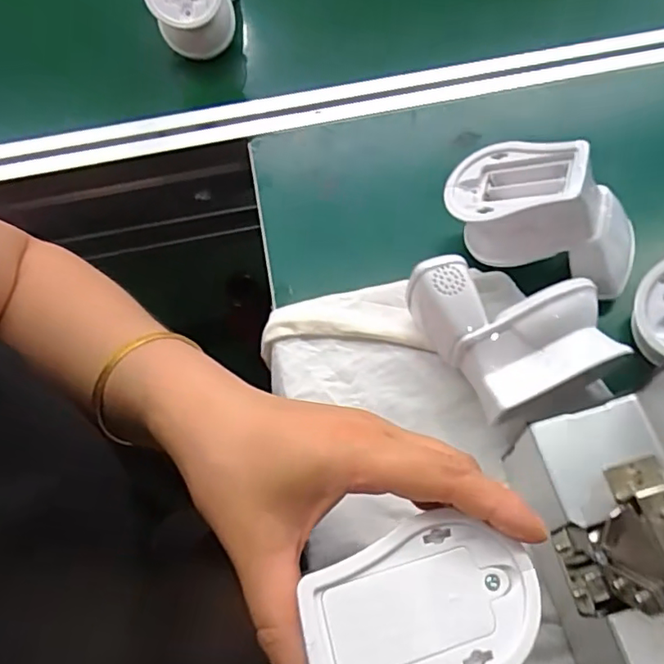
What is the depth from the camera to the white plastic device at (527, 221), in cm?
36.2
